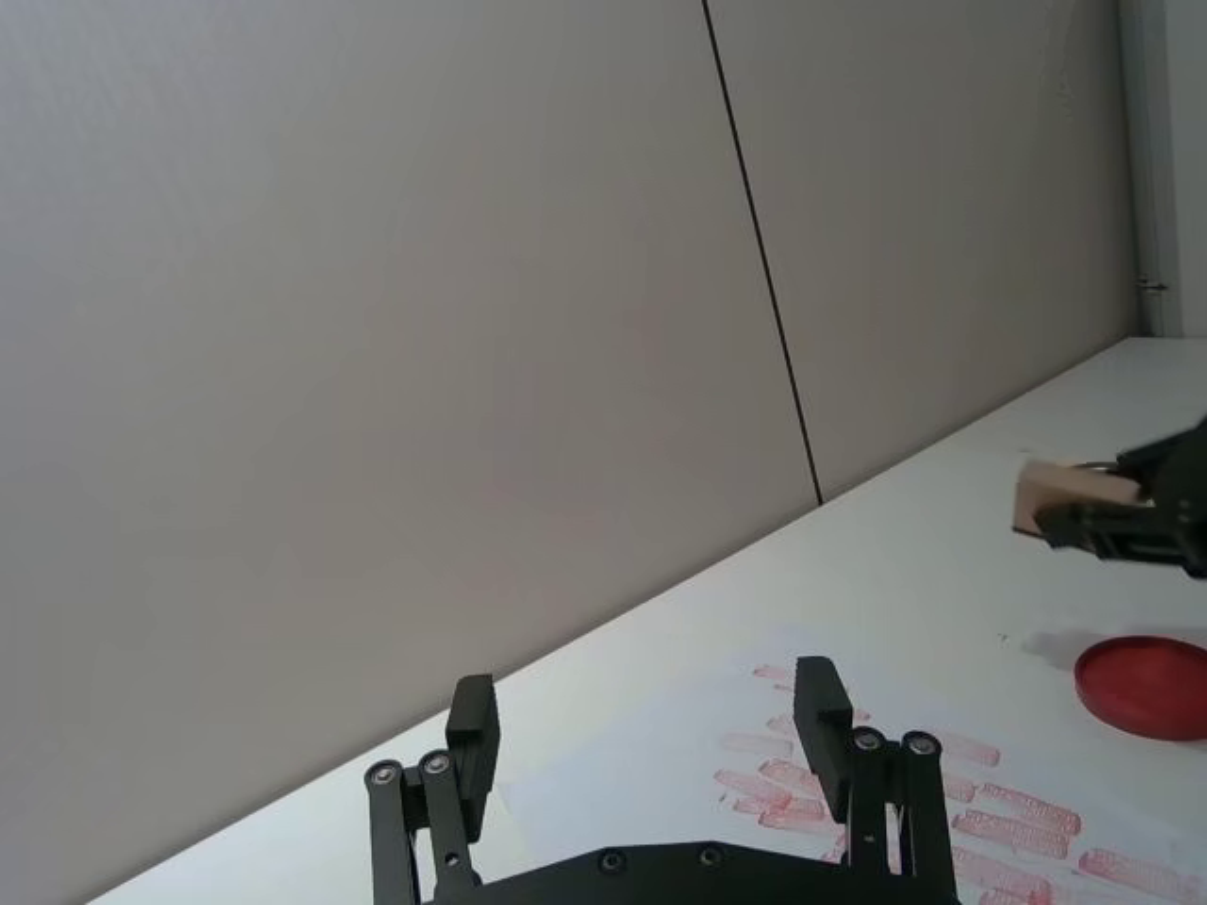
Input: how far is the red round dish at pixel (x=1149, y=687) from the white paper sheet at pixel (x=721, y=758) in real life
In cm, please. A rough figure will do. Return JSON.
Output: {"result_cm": 20}
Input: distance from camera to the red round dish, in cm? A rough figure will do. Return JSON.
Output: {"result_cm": 33}
